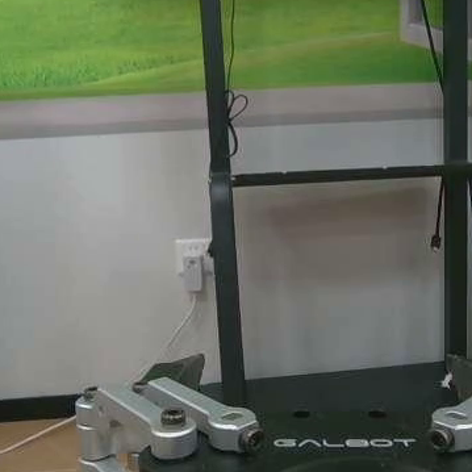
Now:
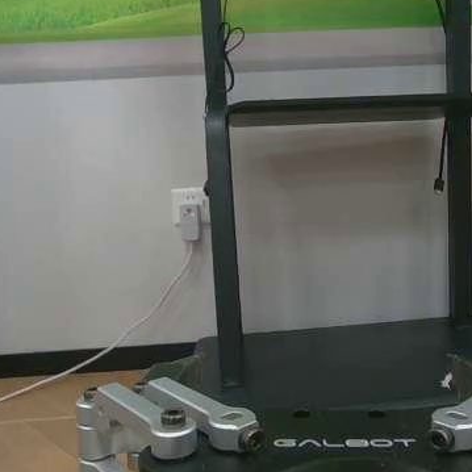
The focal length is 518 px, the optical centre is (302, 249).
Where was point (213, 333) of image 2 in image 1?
[217, 376]
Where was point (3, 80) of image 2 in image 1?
[9, 136]
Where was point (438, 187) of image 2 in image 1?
[435, 244]
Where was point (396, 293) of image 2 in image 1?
[393, 338]
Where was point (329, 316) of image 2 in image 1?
[328, 360]
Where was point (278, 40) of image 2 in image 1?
[279, 95]
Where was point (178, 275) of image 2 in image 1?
[181, 322]
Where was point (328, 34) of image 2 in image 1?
[328, 90]
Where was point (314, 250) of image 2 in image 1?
[314, 298]
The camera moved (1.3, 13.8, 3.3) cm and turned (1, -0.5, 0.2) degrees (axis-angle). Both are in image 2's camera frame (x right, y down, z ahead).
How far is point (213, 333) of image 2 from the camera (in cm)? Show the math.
Same point in image 1: (217, 376)
Lens distortion: small
Without the rotation = (217, 376) rotated by (-1, 0.5, -0.2) degrees = (222, 386)
Parallax in y = 386 - 333 = 53 px
Pixels from centre = 386 - 249 = 137 px
Depth = (focal length × move down - pixels from centre × move ahead) / parallax = (518 × 13.8 - 137 × 3.3) / 53 = (7148.4 - 452.1) / 53 = 6696.3 / 53 = 126.3 cm
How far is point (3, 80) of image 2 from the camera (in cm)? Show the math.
Same point in image 1: (9, 136)
Lens distortion: too large to triangulate
Estimated depth ≈ 111.5 cm
